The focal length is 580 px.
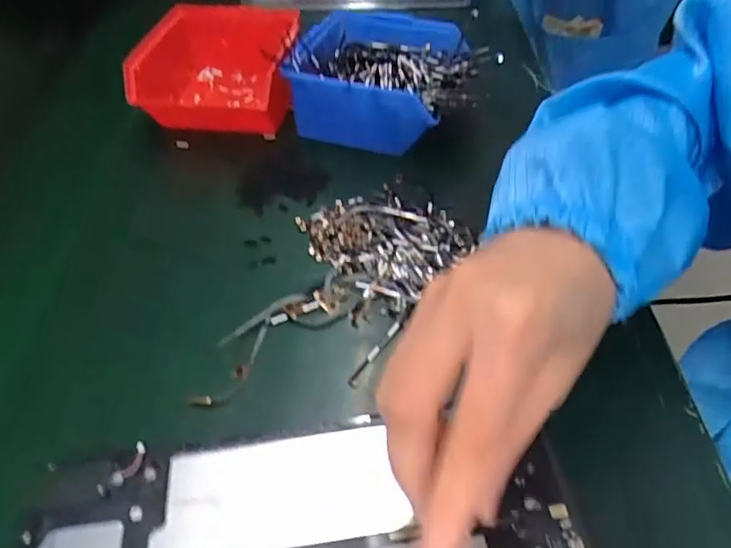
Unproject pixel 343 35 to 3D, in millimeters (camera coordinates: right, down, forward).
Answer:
(-20, -226, 546)

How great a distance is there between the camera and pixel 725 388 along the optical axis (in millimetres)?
400

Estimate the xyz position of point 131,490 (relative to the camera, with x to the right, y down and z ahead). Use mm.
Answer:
(-108, 100, 267)

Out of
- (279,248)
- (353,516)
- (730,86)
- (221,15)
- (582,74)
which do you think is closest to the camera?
(353,516)

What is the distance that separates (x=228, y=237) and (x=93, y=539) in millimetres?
218

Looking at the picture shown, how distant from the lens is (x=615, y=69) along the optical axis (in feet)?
2.737

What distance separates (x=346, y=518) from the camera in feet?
0.828

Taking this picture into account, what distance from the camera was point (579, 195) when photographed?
22.6cm

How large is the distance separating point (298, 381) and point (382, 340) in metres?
0.056

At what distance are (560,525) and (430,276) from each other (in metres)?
0.175

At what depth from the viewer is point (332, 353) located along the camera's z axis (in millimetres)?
351

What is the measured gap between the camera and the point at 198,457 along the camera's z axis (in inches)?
10.98

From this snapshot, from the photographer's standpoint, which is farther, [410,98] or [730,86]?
[410,98]

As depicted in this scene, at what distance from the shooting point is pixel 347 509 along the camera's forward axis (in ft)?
0.840

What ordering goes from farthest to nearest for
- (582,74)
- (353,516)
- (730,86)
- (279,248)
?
(582,74) → (279,248) → (730,86) → (353,516)

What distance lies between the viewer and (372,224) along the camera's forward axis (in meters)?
0.413

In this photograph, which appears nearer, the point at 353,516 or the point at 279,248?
the point at 353,516

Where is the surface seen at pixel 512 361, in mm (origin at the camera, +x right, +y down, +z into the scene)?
(46, 27, 180)

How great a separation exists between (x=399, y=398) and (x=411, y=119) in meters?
0.300

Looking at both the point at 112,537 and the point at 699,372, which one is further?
the point at 699,372

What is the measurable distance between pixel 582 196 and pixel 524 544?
14.6 centimetres

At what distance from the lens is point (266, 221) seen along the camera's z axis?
429mm

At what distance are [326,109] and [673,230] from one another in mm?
301
